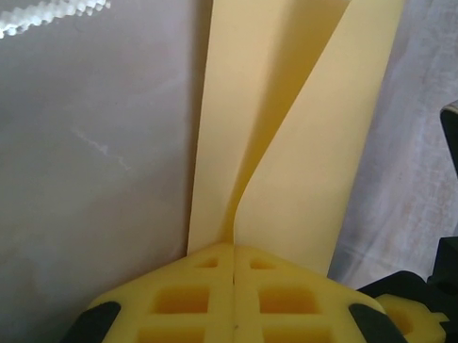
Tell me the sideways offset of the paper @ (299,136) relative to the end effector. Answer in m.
Right 0.017 m.
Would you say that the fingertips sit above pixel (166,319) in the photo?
Yes.
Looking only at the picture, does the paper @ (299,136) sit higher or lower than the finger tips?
Higher.
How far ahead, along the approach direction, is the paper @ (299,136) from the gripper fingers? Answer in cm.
1.8 cm.
